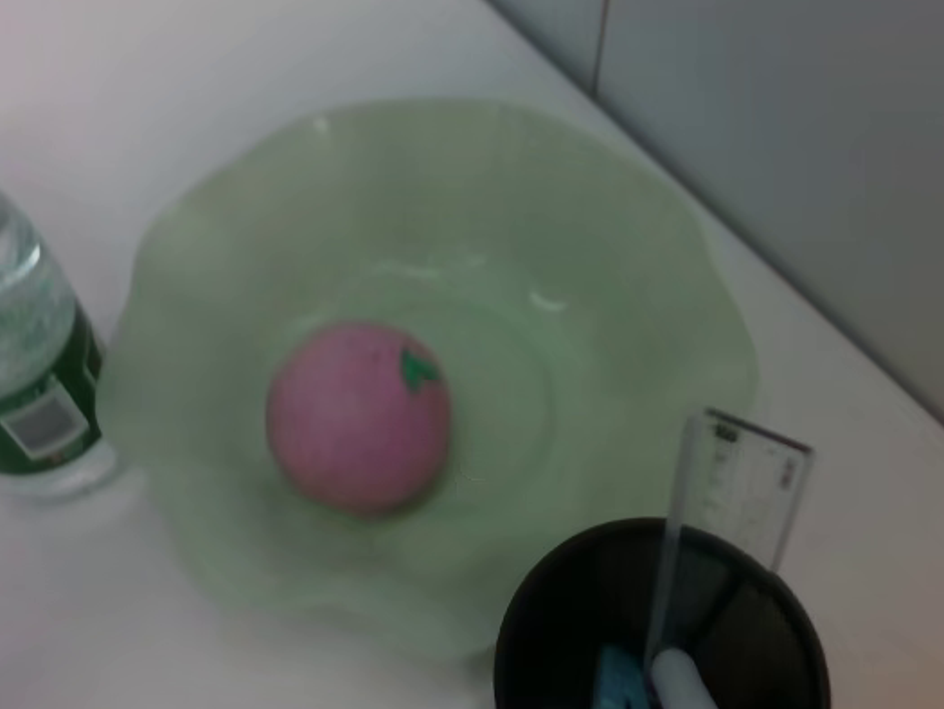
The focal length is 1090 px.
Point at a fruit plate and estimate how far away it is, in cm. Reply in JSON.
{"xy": [475, 225], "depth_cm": 43.4}
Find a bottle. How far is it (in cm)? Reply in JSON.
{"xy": [4, 342], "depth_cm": 31.2}
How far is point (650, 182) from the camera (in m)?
0.41
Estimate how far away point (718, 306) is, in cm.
39.1
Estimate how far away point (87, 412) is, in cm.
35.9
